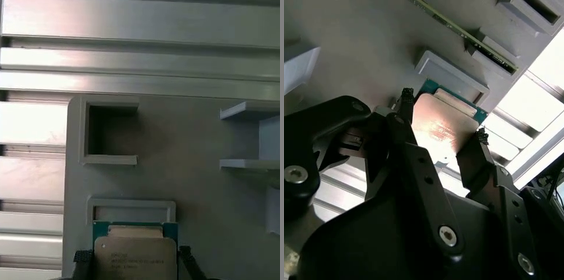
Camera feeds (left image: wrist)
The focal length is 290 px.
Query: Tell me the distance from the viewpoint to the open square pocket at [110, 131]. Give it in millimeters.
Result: Close to 202 millimeters.
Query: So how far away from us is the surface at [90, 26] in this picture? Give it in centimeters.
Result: Roughly 21.2 centimeters.
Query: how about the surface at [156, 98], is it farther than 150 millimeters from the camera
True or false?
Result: True.
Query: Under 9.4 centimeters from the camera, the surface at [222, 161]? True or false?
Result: False.
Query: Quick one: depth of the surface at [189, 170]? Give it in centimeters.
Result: 20.5 centimeters.
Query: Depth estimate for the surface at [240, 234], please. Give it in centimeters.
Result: Somewhere near 20.6 centimeters.
